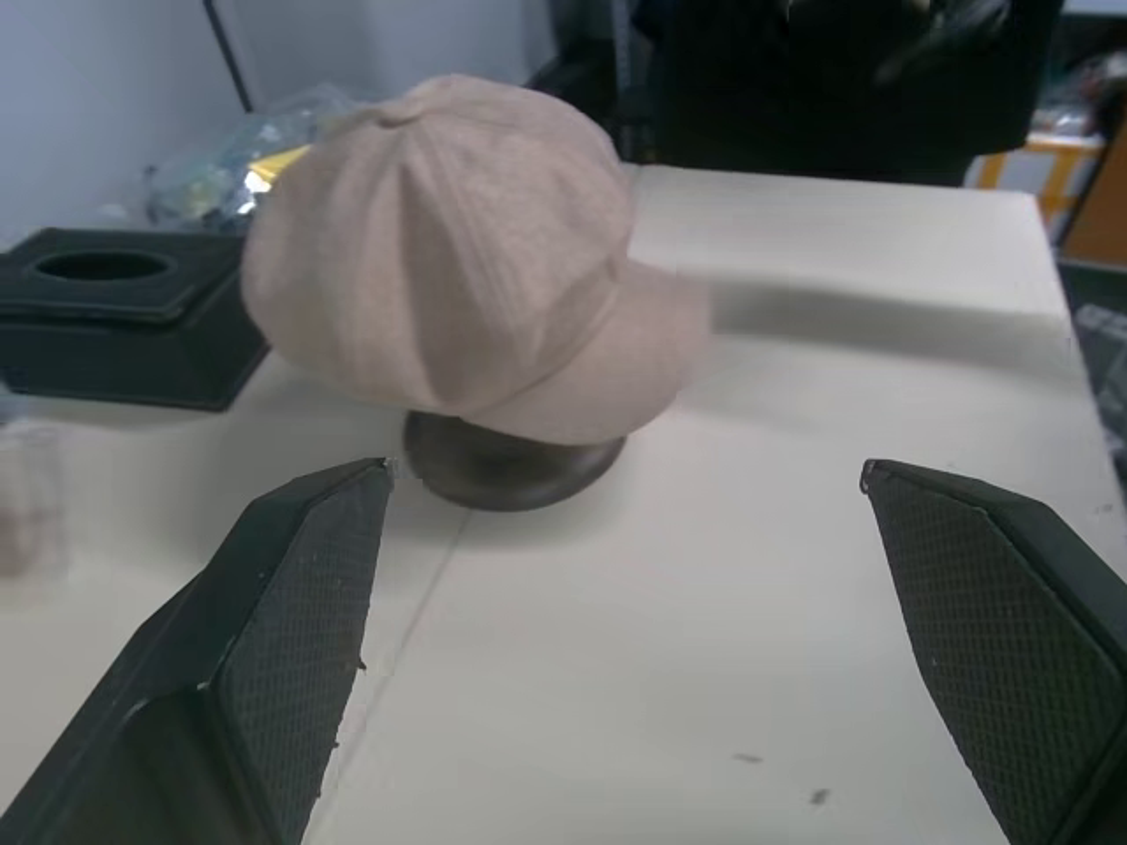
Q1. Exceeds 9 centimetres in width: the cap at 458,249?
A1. Yes

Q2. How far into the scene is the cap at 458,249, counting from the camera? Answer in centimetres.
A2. 28.5 centimetres

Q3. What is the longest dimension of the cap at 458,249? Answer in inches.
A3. 8.9 inches

